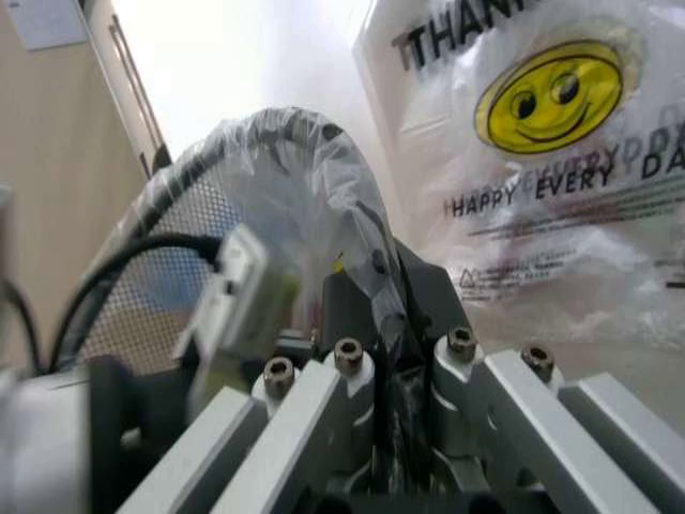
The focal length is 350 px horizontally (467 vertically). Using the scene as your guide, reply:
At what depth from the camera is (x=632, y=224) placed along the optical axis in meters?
0.293

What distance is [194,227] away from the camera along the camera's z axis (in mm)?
199

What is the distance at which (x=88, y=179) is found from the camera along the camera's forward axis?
6.347 feet

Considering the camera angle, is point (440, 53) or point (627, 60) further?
point (440, 53)

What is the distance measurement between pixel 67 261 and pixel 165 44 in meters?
1.603

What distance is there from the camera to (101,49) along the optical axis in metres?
2.019

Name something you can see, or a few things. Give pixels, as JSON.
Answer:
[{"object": "mesh bin", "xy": [139, 289]}]

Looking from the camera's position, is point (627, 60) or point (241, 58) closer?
point (627, 60)

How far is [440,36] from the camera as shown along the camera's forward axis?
0.360 metres

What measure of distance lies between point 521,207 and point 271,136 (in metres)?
0.290

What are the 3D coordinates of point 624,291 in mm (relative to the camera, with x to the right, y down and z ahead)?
(251, 21, 304)

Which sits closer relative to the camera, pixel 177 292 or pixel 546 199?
pixel 177 292

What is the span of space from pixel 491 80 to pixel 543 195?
0.322 ft

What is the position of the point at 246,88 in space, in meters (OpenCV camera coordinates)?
(-0.164, -0.225, 0.603)

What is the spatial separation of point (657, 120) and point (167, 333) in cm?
37.7

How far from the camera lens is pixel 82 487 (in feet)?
0.403

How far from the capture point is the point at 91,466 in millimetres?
125

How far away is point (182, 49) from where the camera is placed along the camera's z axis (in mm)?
678
